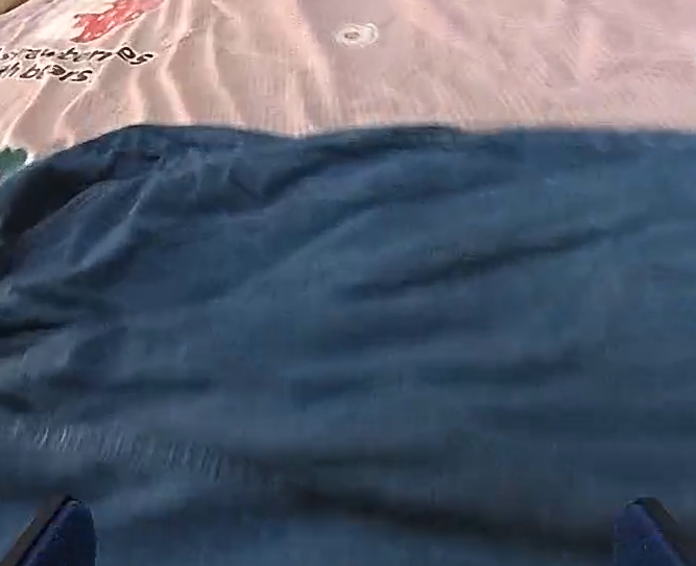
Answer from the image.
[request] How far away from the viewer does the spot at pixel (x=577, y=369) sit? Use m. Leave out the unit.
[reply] 0.196
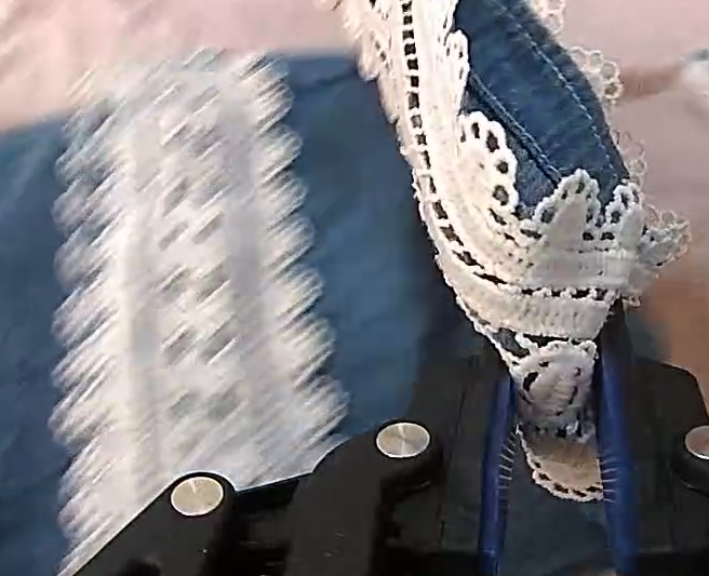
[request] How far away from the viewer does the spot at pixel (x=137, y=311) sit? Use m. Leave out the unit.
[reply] 0.191
